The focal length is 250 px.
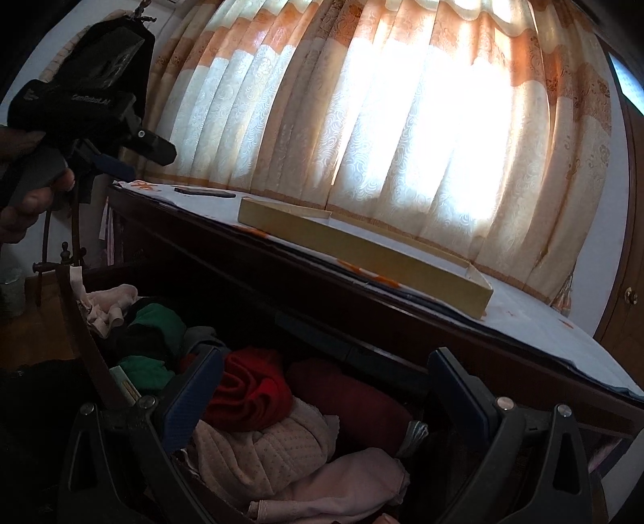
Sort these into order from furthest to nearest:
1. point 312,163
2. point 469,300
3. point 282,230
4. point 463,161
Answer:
point 312,163
point 463,161
point 282,230
point 469,300

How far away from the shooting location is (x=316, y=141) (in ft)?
2.239

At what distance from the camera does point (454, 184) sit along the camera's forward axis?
0.551 meters

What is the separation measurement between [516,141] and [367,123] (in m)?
0.429

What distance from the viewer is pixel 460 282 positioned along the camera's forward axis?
0.529ft

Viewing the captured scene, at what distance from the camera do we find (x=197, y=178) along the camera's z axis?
0.844 meters

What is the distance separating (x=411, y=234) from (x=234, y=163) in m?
0.664

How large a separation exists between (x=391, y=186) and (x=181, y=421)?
2.250ft

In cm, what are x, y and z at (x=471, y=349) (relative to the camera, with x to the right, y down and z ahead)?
(10.1, 4.9, 14.4)

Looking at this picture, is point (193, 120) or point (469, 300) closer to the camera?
point (469, 300)

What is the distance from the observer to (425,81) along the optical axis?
470 mm

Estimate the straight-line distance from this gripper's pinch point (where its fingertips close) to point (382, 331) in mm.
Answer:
59

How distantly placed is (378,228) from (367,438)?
53.8 cm

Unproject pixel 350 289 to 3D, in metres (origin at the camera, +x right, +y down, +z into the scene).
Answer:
(0.018, 0.008, 0.171)

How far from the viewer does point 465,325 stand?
0.151m

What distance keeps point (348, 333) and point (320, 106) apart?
29.01 inches

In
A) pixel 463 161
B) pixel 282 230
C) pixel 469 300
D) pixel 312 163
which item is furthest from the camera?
pixel 312 163

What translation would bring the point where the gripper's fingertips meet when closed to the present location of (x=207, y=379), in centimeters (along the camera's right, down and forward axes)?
(-4.7, 0.3, -4.6)

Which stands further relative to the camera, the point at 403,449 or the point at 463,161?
the point at 463,161

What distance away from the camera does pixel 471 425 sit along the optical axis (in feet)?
0.201

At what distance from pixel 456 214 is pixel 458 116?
0.895ft

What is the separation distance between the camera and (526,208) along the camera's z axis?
462 mm

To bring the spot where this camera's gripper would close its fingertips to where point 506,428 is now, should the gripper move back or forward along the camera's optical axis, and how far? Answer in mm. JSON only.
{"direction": "back", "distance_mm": 81}

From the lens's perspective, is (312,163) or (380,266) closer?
(380,266)

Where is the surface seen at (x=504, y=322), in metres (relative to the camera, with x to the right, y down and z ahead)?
(0.154, 0.038, 0.170)

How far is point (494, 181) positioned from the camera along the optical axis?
0.497 m

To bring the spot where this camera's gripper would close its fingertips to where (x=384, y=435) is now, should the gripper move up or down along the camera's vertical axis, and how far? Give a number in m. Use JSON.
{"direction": "down", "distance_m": 0.097}
